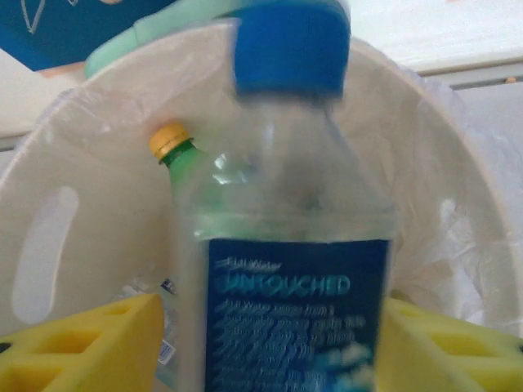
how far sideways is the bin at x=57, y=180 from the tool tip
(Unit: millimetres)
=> left: 133 mm
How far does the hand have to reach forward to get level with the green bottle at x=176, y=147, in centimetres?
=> 16.0 cm
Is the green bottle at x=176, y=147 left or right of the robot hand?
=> left
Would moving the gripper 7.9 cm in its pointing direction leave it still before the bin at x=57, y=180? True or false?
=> true
